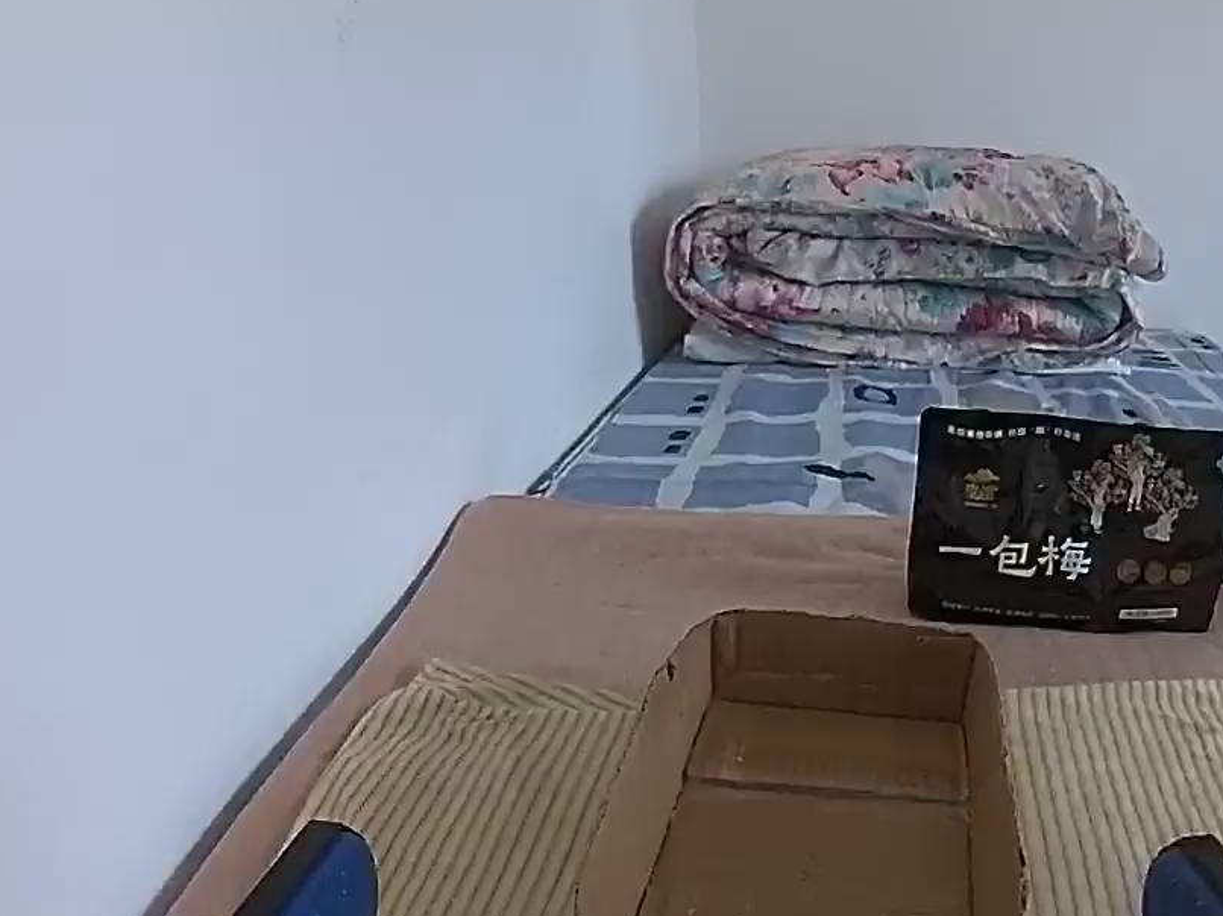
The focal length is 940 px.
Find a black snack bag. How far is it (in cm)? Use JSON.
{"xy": [1044, 522], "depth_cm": 64.0}
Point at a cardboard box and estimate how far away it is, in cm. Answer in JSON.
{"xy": [800, 871], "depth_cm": 44.0}
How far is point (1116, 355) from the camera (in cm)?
147.7
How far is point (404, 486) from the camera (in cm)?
69.9
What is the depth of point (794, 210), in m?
1.265
